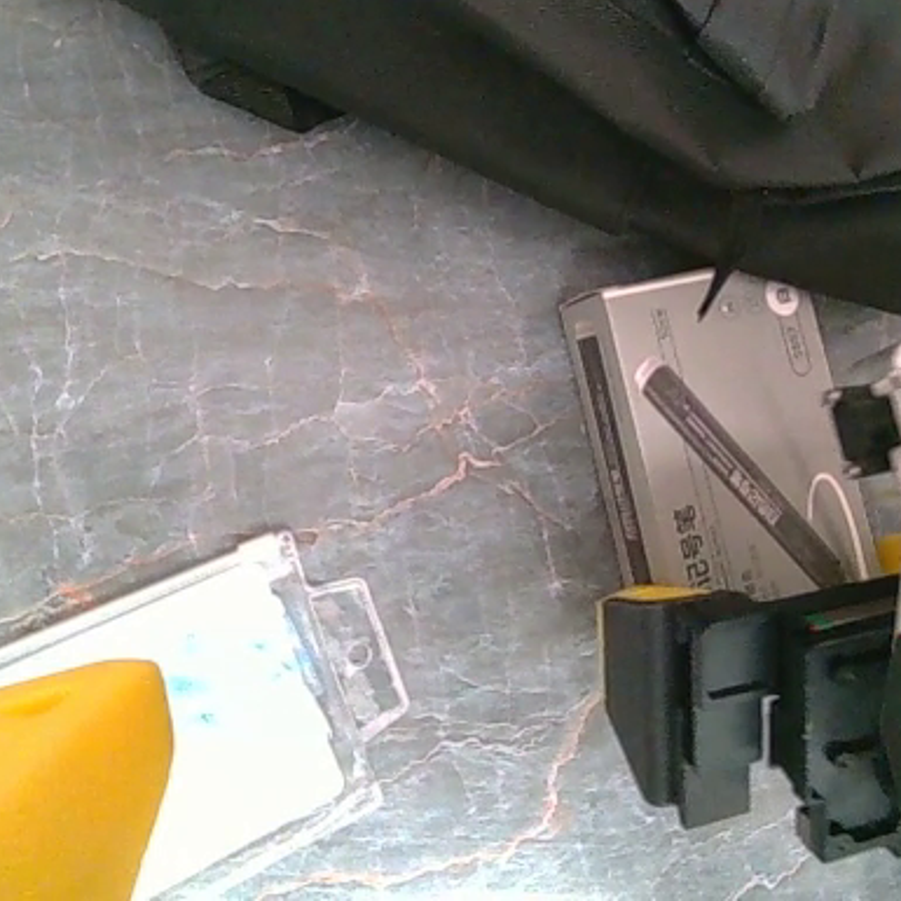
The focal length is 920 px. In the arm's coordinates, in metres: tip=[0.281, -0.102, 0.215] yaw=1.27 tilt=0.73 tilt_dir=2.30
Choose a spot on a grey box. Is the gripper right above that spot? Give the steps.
Grey box: pixel (665, 480)
Where the gripper would land: (249, 558)
Offset right in the image ≈ 0.125 m
Offset up in the image ≈ 0.022 m
Image right, in the arm's axes = (cos(yaw), sin(yaw)) = (cos(1.27), sin(1.27)) = (0.296, 0.955)
Image up, in the arm's axes = (-sin(yaw), cos(yaw)) = (-0.955, 0.296)
Move = offset right × image right + offset up × image up = 0.125 × (0.296, 0.955) + 0.022 × (-0.955, 0.296) = (0.016, 0.126) m
Goal = tip + move = (0.281, -0.102) + (0.016, 0.126) = (0.297, 0.024) m
Distance to move = √(0.016² + 0.126²) = 0.127 m
Lined up (within 0.02 m)? 0.127 ≥ 0.02, so no
